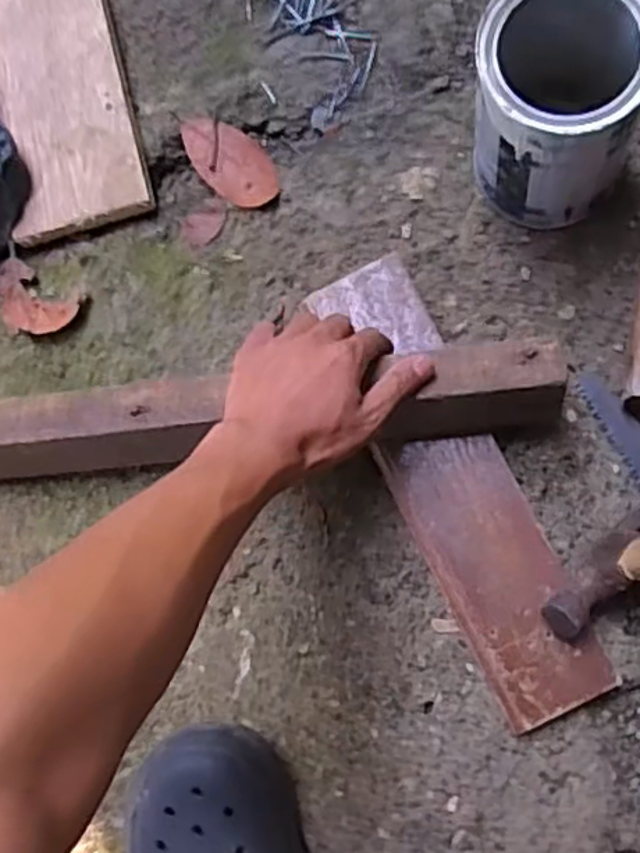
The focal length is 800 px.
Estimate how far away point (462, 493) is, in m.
0.57
